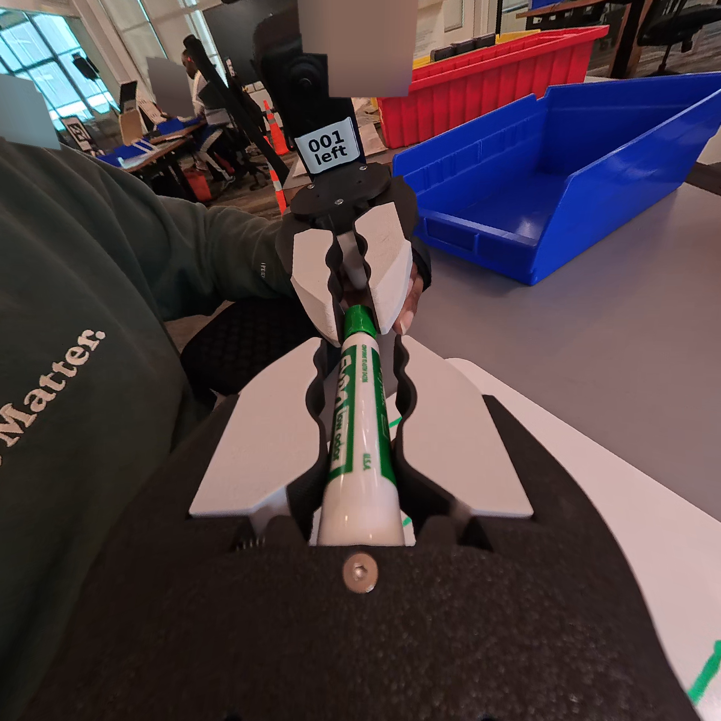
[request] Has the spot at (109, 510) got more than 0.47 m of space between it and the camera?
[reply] nope
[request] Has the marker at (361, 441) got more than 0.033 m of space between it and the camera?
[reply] yep
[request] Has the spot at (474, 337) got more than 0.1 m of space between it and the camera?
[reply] yep
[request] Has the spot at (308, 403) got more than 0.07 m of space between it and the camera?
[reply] yep
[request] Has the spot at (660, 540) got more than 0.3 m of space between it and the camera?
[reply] nope
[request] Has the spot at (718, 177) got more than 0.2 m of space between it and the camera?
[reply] yep
